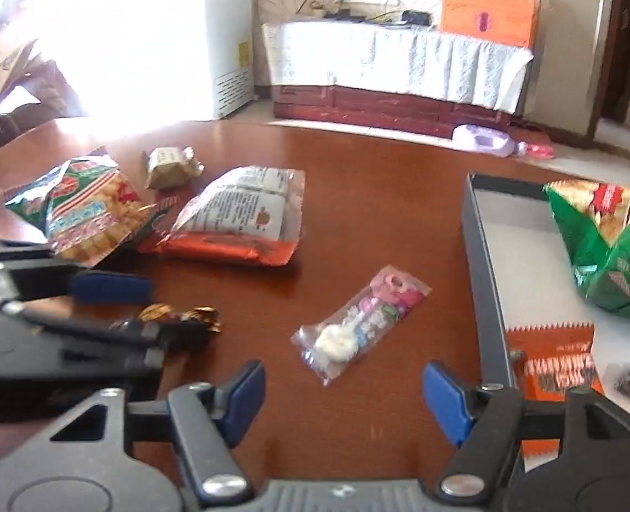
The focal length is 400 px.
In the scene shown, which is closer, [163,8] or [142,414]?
[142,414]

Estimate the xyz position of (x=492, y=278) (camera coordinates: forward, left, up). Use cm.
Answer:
(19.0, -8.8, -1.1)

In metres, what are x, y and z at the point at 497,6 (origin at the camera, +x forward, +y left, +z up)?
(1.341, -0.730, 1.043)

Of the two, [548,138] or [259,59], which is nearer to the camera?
[548,138]

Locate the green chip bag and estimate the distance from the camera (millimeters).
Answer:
(624, 256), 177 millimeters

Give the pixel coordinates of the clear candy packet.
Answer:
[359, 323]

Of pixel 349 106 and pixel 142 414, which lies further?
pixel 349 106

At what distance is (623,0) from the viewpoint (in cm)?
206.4

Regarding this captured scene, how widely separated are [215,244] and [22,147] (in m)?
0.54

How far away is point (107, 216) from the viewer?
25.1cm

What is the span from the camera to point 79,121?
0.63 m

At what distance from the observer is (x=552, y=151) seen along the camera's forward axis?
165.3 cm

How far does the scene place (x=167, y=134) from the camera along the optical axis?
516mm

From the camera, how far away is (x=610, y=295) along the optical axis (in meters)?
0.19

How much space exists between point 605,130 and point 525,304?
2888mm

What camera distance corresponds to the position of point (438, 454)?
0.518 feet

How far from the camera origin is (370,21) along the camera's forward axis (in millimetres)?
1802

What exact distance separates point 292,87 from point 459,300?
1.85 m

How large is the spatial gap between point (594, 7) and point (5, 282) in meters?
2.38

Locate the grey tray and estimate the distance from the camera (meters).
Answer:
(487, 283), 0.200 meters
